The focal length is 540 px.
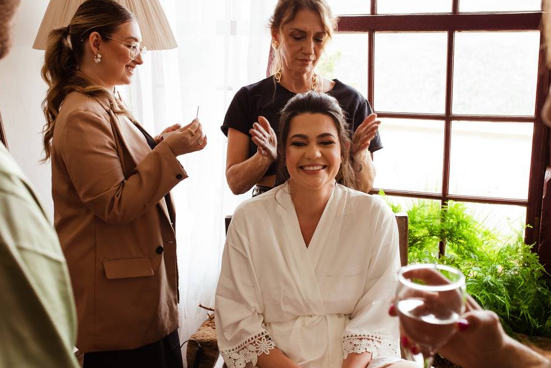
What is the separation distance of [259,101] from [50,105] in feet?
2.74

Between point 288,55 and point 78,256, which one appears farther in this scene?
point 288,55

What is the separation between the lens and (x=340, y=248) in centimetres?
189

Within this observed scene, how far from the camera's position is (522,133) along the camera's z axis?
259cm

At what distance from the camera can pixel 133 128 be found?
1828 millimetres

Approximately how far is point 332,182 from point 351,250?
0.28m

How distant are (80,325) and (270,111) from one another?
109 centimetres

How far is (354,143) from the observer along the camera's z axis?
2096mm

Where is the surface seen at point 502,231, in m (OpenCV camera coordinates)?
(1.12, 0.23, 2.66)

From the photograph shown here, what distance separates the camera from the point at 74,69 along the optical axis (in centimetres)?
178

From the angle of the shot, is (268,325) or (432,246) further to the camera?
(432,246)

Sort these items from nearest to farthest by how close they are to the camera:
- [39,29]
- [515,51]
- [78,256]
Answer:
[78,256] < [39,29] < [515,51]

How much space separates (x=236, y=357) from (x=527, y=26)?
1.95 m

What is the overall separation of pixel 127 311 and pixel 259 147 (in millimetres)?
771

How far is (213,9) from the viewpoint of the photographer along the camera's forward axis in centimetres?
261

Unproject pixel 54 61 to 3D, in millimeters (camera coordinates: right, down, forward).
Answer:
(-729, -403, 1762)

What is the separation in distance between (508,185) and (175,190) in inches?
65.9

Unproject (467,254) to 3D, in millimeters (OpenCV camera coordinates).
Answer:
(914, 335, 2575)

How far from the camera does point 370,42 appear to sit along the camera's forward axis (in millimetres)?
2721

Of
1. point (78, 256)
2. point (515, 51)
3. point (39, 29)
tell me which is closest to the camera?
point (78, 256)

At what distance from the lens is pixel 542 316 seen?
2.33 meters

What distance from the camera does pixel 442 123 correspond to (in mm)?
2696

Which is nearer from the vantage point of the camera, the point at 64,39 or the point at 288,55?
the point at 64,39
